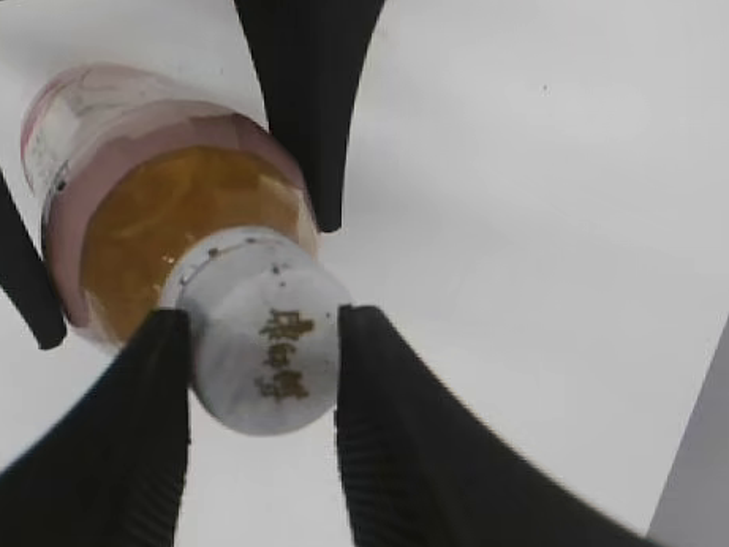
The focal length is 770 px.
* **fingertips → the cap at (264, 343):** 4 millimetres
